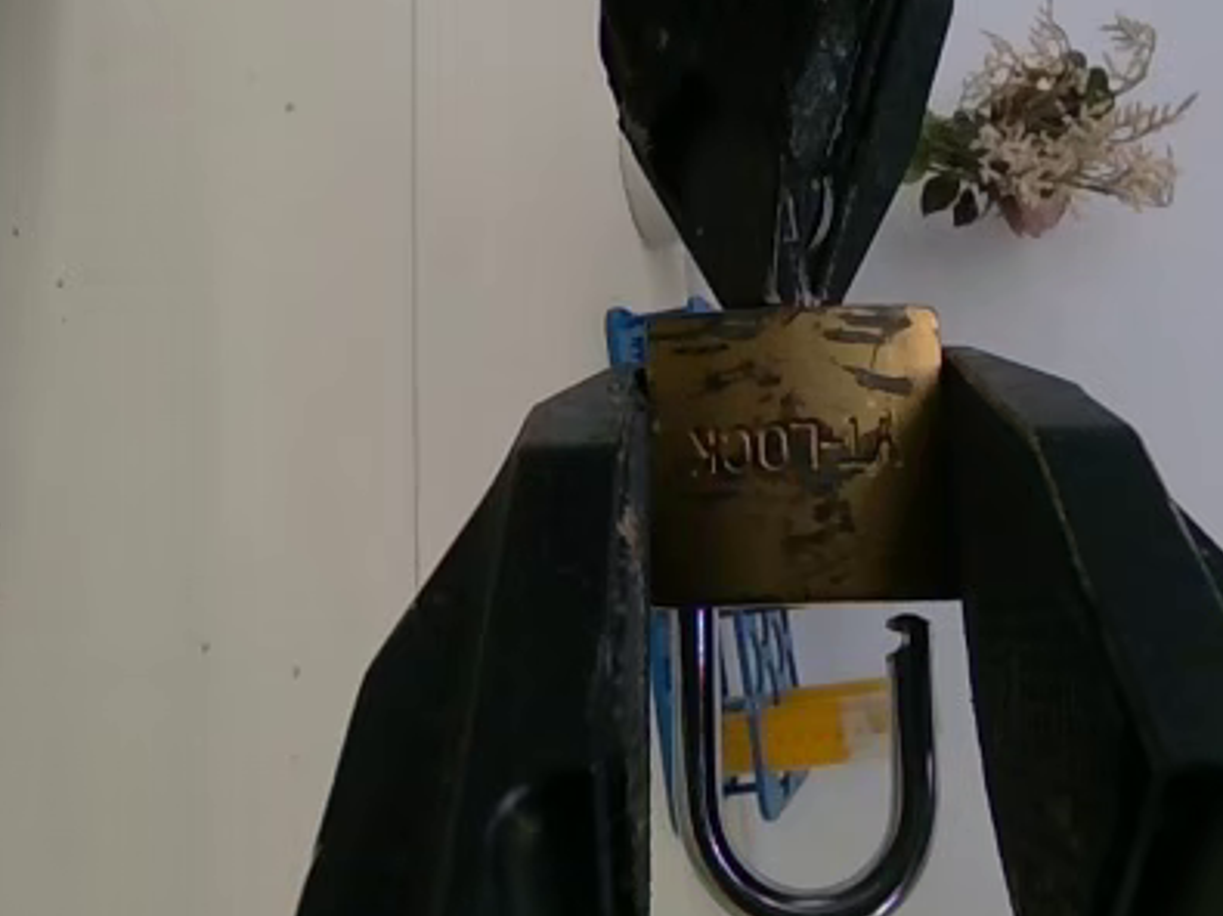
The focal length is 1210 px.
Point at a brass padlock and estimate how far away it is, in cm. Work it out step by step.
Pixel: (787, 453)
Edge pixels: (790, 312), (800, 603)
Size in pixels = sqrt((800 - 790)^2 + (603 - 312)^2) = 291 px
Physical size: about 2.3 cm
Distance = focal length * physical size / size in pixels = 1210 * 2.3 / 291 = 9.6 cm
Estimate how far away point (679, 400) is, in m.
0.10
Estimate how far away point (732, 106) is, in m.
0.11
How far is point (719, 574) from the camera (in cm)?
9.5
